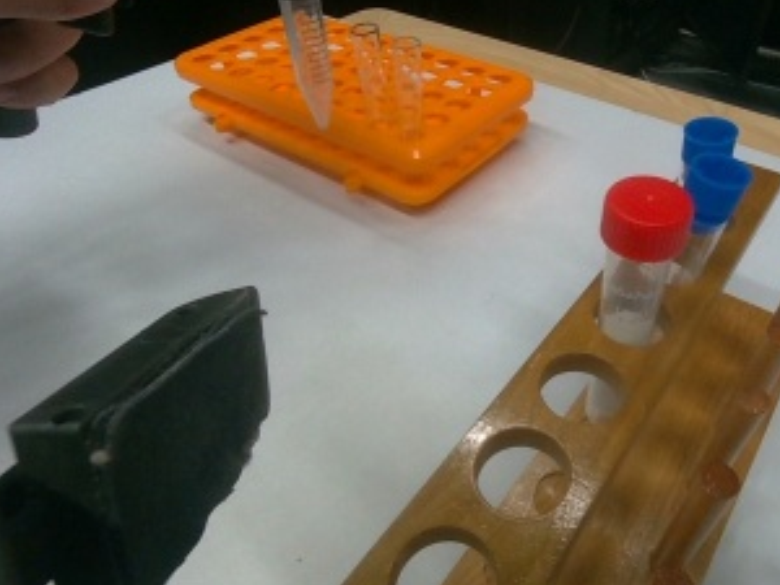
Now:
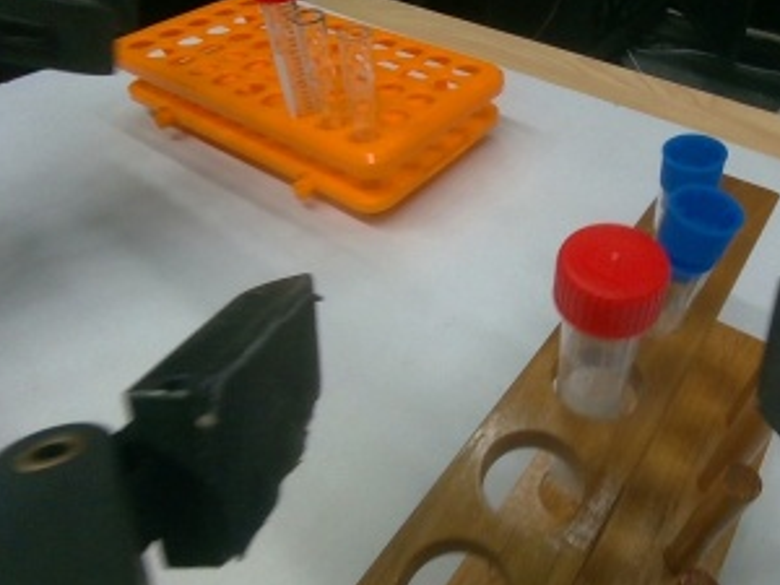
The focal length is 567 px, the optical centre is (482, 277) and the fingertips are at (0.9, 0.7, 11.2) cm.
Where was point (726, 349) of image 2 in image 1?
[740, 320]
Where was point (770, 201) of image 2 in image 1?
[777, 180]
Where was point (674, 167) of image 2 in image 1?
[693, 143]
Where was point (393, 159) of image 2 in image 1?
[435, 157]
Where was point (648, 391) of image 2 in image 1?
[672, 327]
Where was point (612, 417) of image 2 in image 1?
[643, 343]
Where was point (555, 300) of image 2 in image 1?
[602, 234]
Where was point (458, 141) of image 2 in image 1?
[492, 143]
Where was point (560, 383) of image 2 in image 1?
[601, 318]
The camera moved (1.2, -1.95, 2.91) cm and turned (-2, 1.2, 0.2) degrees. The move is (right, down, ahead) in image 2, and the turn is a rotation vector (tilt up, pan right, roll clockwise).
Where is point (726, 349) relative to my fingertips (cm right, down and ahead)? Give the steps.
Same point in image 1: (740, 320)
Lens distortion: small
With the camera's turn undone = (740, 320) rotated by (2, -1.2, -0.2) degrees = (725, 299)
Shift in y = 299 - 349 = -50 px
Pixels from centre = 299 - 277 = 22 px
Depth = (focal length · move down - pixels from centre · move ahead) / shift = (567 · (-1.95) - 22 · 2.91) / (-50) = (-1105.65 - 64.02) / (-50) = -1169.67 / (-50) = 23.4 cm
Right of the camera = (x - centre x) · depth / focal length = (726 - 482) · 23.4 / 567 = 10.1 cm
Down from the camera = (y - centre y) · depth / focal length = (349 - 277) · 23.4 / 567 = 3.0 cm
From the fingertips = (right, down, depth) - fingertips = (10.1, 3.0, 23.4) - (0.9, 0.7, 11.2) = (9.2, 2.3, 12.2) cm
If I closed now, would that point be between the fingertips? no
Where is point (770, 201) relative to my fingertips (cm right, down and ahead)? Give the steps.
Same point in image 1: (777, 180)
Lens distortion: small
With the camera's turn undone = (777, 180) rotated by (2, -1.2, -0.2) degrees = (764, 160)
Shift in y = 160 - 201 = -41 px
Pixels from centre = 160 - 277 = -117 px
Depth = (focal length · move down - pixels from centre · move ahead) / shift = (567 · (-1.95) - (-117) · 2.91) / (-41) = (-1105.65 - (-340.47)) / (-41) = -765.18 / (-41) = 18.7 cm
Right of the camera = (x - centre x) · depth / focal length = (770 - 482) · 18.7 / 567 = 9.5 cm
Down from the camera = (y - centre y) · depth / focal length = (201 - 277) · 18.7 / 567 = -2.5 cm
From the fingertips = (right, down, depth) - fingertips = (9.5, -2.5, 18.7) - (0.9, 0.7, 11.2) = (8.6, -3.2, 7.5) cm
If I closed now, would that point be between the fingertips? no
